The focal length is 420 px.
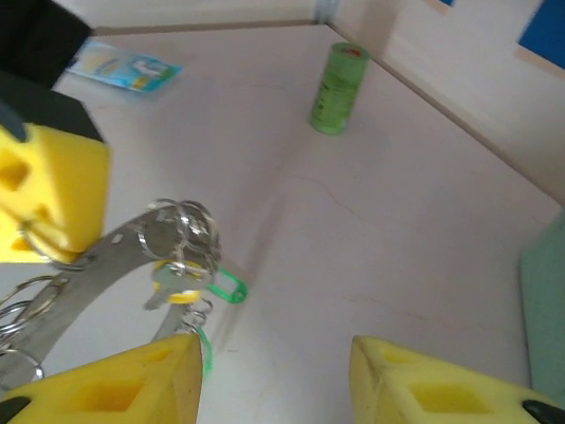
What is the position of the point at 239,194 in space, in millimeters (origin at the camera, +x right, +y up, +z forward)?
(-46, 19, 444)

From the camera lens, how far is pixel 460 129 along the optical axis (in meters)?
0.638

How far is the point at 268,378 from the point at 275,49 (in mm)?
572

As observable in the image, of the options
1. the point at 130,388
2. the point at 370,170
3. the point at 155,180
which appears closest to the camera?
the point at 130,388

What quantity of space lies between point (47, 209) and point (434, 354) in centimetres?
32.8

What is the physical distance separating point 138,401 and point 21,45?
0.147 meters

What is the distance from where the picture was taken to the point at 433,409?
72 mm

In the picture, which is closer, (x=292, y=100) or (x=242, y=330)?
(x=242, y=330)

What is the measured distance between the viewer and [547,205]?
540 millimetres

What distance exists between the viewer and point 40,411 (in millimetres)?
60

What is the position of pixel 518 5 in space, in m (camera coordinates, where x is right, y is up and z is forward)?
(0.321, 0.280, 0.564)

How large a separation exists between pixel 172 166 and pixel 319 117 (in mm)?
205

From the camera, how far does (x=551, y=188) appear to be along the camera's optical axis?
0.586 m

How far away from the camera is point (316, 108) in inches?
21.36

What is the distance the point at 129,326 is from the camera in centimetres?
31.8

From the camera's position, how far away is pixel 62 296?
0.420 ft

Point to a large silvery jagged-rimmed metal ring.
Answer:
[95, 271]

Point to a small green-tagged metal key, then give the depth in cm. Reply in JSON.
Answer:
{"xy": [223, 289], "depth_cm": 35.5}

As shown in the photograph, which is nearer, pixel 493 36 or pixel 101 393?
pixel 101 393
